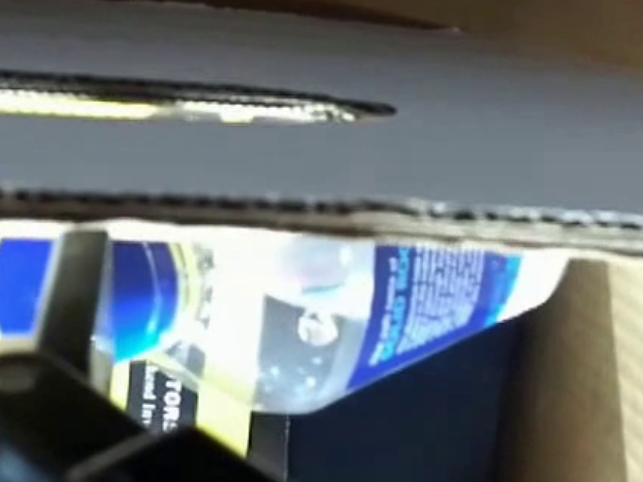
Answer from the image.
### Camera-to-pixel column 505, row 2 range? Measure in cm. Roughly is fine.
That's 42 centimeters.

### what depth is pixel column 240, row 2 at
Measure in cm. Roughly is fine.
Around 39 centimeters.

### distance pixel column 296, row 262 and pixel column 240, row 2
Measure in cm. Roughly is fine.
I get 19 centimeters.

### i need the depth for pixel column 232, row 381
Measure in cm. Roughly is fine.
It's about 23 centimeters away.

